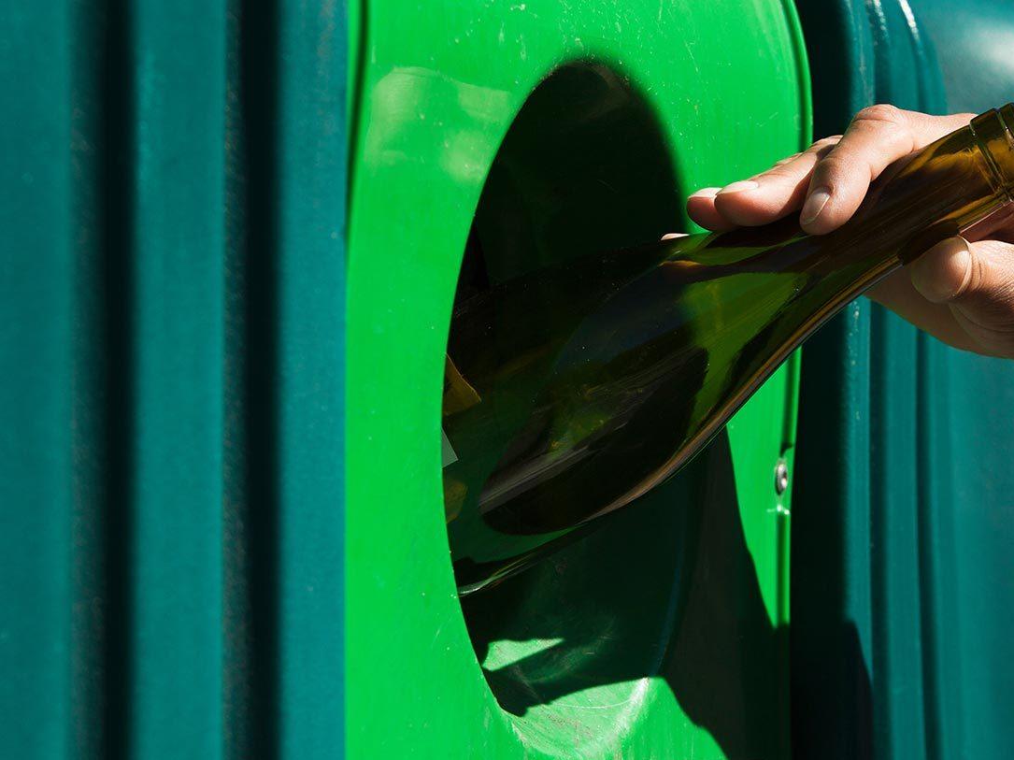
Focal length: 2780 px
Before I go further, how long is the circular opening in bin at (646,543)? Round it. Use a full sentence. In real life, the circular opening in bin at (646,543) is about 26 centimeters long.
